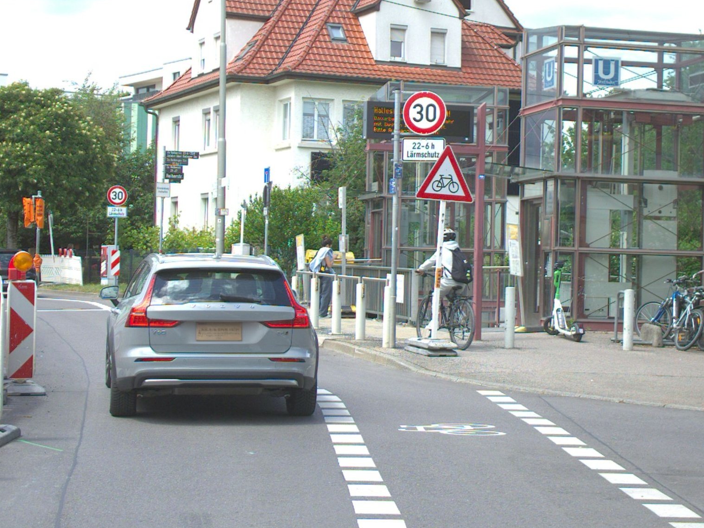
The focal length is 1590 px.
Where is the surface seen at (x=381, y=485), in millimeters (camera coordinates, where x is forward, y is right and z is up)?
(10489, 197, -1451)

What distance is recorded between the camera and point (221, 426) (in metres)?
13.7

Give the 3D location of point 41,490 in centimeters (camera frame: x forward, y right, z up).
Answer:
(991, -194, -141)

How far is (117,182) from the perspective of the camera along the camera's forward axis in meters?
58.2

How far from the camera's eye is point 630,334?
2383cm

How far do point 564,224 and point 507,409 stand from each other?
1037 cm

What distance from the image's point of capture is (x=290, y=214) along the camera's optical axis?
4450 cm

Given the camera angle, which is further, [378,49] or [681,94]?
[378,49]

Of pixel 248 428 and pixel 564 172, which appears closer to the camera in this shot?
pixel 248 428

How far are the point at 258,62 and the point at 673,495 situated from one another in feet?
152

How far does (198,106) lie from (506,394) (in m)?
45.3

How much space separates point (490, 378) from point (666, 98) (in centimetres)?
909

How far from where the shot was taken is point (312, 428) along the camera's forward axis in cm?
1362

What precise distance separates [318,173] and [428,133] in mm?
33022

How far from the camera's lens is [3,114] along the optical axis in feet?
184

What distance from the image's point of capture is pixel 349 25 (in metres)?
56.5

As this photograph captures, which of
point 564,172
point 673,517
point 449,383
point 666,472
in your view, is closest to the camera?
point 673,517

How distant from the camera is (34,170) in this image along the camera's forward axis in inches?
2165

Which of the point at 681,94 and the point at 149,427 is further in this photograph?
the point at 681,94

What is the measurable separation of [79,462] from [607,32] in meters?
16.5

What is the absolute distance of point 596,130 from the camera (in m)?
25.6

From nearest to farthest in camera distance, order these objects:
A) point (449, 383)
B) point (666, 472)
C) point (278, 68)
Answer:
point (666, 472)
point (449, 383)
point (278, 68)

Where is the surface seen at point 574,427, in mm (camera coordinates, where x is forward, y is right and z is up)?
(14269, 1995, -1459)
